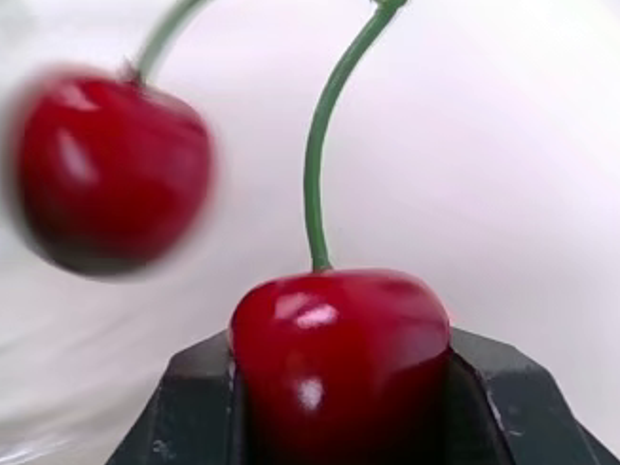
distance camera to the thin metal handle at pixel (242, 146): no thin metal handle in this image
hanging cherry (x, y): (110, 169)
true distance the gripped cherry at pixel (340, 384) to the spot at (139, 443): 2.2 cm
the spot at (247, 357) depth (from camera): 8.2 cm
